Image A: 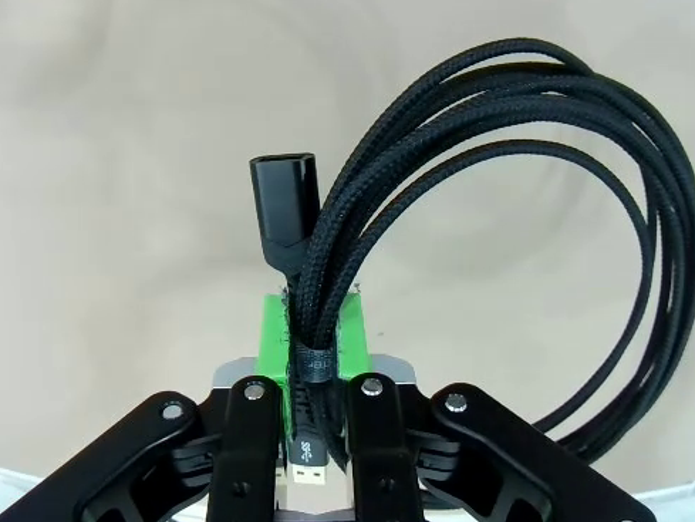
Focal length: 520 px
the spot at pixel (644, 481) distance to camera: 35 cm
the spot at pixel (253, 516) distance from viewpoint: 8 cm
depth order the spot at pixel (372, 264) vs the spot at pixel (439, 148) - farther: The spot at pixel (372, 264)
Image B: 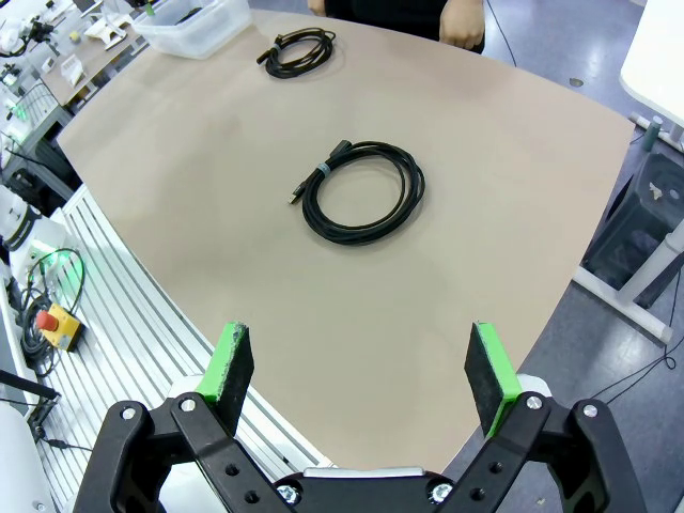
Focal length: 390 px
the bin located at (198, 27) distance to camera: 68 cm
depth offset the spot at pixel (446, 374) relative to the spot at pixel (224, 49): -40 cm
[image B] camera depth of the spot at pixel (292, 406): 38 cm
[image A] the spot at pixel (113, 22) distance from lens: 24 cm
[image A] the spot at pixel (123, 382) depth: 30 cm
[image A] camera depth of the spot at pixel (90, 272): 28 cm
